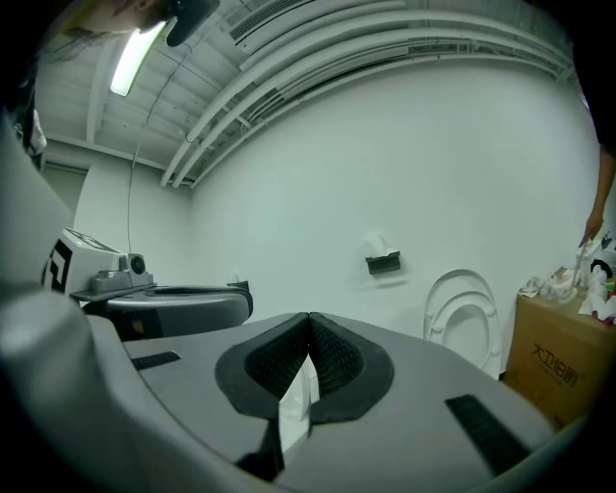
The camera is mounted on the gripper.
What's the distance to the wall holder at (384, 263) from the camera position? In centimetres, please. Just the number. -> 74.4
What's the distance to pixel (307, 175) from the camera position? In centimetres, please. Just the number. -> 99.9
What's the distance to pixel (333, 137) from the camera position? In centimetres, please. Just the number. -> 92.2
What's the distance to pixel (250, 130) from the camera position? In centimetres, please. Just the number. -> 120.4
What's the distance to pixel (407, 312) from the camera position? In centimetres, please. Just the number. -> 68.8
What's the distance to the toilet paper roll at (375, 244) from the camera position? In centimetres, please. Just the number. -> 70.4
